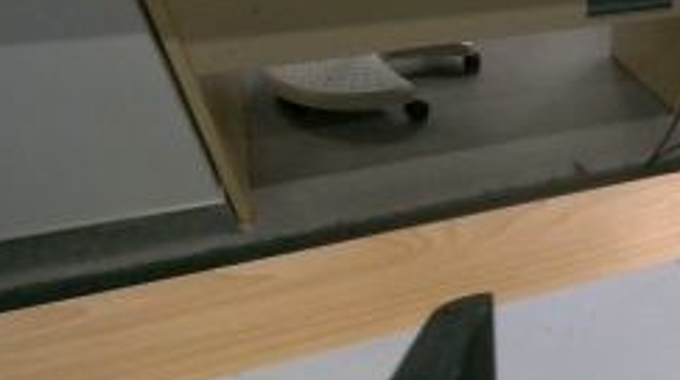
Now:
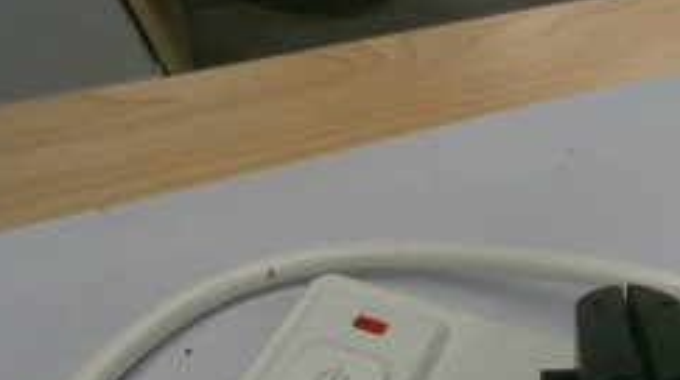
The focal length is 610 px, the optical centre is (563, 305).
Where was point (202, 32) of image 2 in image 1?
[260, 156]
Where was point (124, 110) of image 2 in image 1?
[239, 285]
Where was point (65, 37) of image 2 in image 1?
[147, 167]
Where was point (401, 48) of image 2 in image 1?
[446, 234]
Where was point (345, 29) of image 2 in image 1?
[386, 154]
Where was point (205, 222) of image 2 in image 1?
out of view
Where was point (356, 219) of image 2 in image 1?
out of view
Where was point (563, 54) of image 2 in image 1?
[571, 239]
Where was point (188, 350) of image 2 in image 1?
out of view
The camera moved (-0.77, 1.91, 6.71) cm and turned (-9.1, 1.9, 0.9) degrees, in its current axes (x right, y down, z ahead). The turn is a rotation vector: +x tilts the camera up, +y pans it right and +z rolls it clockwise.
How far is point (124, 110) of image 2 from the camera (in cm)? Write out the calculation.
In image 1: (239, 285)
Lens distortion: small
Corrected for the turn = (239, 285) rotated by (9.1, -1.9, -0.9) degrees = (205, 191)
Disparity in x = 205 - 124 = 81 px
Pixels from centre = 205 - 563 = -358 px
Depth = (focal length · move right - pixels from centre · move ahead) / disparity = (610 · (-0.77) - (-358) · 6.71) / 81 = (-469.7 - (-2402.18)) / 81 = 1932.48 / 81 = 23.9 cm
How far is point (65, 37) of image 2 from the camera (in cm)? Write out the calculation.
In image 1: (147, 167)
Lens distortion: small
Corrected for the turn = (147, 167) rotated by (9.1, -1.9, -0.9) degrees = (91, 63)
Disparity in x = 91 - 65 = 26 px
Pixels from centre = 91 - 563 = -472 px
Depth = (focal length · move right - pixels from centre · move ahead) / disparity = (610 · (-0.77) - (-472) · 6.71) / 26 = (-469.7 - (-3167.12)) / 26 = 2697.42 / 26 = 103.7 cm
